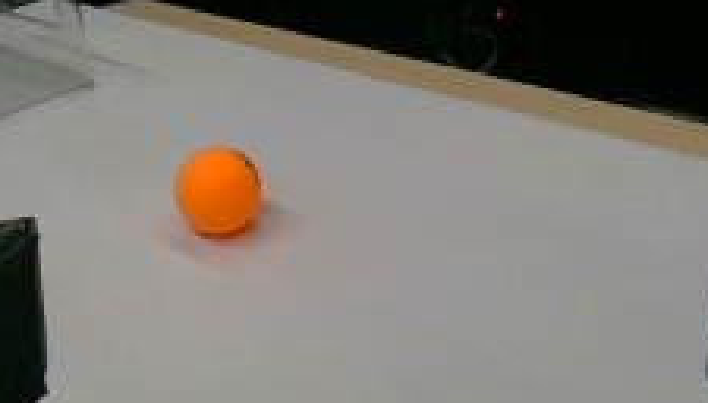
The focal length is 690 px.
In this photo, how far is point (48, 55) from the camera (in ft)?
1.442

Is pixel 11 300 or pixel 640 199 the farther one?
pixel 640 199

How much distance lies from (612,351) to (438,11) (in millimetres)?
1469

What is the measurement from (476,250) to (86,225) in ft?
0.610

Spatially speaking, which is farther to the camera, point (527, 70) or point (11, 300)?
point (527, 70)

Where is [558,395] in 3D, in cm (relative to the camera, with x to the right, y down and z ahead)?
(6.9, 6.6, 23.8)

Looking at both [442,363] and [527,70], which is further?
[527,70]

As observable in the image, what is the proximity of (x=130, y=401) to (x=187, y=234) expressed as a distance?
10.2 centimetres

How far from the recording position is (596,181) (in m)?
0.363

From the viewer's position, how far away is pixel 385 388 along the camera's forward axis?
0.240 meters

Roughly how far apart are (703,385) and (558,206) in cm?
11.7

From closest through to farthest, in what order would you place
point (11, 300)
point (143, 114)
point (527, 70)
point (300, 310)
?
point (11, 300) → point (300, 310) → point (143, 114) → point (527, 70)

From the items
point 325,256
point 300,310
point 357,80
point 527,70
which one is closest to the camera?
point 300,310

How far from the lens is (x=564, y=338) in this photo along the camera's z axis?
0.860 feet

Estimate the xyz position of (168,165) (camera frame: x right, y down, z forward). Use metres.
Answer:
(-0.105, -0.020, 0.378)

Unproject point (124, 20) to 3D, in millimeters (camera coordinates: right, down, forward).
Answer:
(-214, -169, 621)

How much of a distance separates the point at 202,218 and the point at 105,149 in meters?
0.130

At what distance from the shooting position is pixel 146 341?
0.259 metres

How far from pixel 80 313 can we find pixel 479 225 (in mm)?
182

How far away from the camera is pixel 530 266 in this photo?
300mm

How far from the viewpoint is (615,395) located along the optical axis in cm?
23.8

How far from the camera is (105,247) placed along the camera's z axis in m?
0.311

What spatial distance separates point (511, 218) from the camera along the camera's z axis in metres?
0.332
